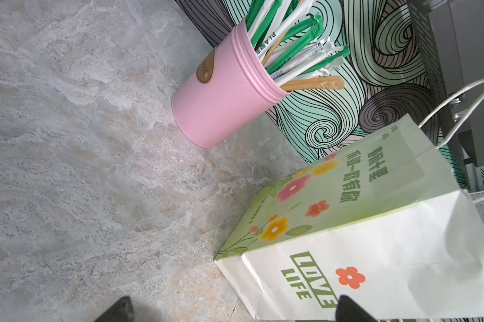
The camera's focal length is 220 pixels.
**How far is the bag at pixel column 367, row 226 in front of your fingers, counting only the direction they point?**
Still 3.4 inches.

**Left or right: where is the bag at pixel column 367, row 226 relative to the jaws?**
Hmm, right.

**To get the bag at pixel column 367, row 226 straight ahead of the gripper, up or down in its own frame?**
It's down in the gripper's frame.

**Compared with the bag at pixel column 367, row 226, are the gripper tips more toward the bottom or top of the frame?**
The gripper tips are nearer the bottom of the frame than the bag at pixel column 367, row 226.

